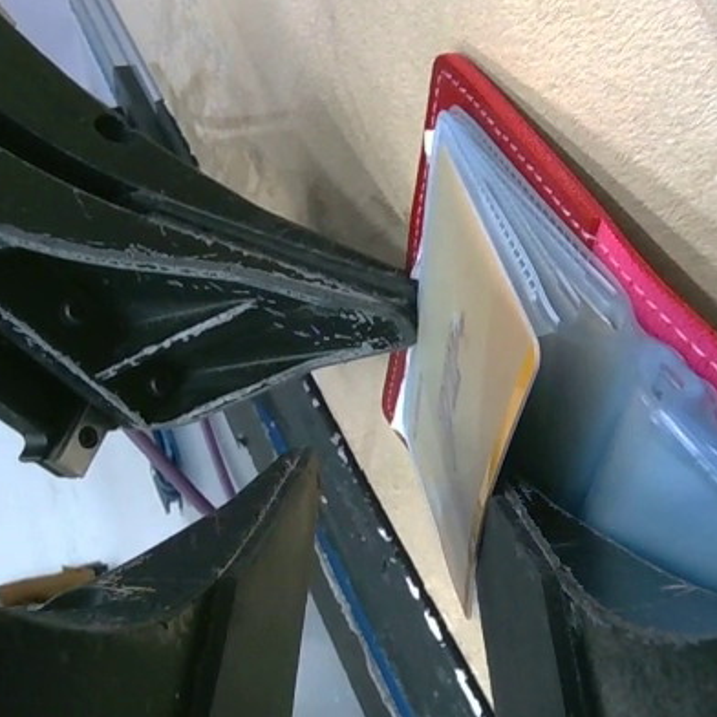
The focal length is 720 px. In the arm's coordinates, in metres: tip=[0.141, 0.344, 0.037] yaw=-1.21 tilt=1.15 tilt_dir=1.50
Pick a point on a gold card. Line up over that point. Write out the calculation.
Gold card: at (476, 357)
Going straight down, the gripper lands at: (438, 449)
Error right in the image ~ 0.018 m
Error up in the image ~ 0.031 m
Image right, in the arm's axes = (cos(yaw), sin(yaw)) = (cos(-1.21), sin(-1.21)) = (0.353, -0.936)
Image up, in the arm's axes = (-sin(yaw), cos(yaw)) = (0.936, 0.353)
Move = error right * image right + error up * image up = 0.018 * (0.353, -0.936) + 0.031 * (0.936, 0.353) = (0.035, -0.006) m
Target = tip + move = (0.141, 0.344) + (0.035, -0.006) = (0.176, 0.338) m
Length of the move = sqrt(0.035**2 + (-0.006)**2) = 0.036 m
Already lined up (within 0.02 m)? 0.036 >= 0.02, so no
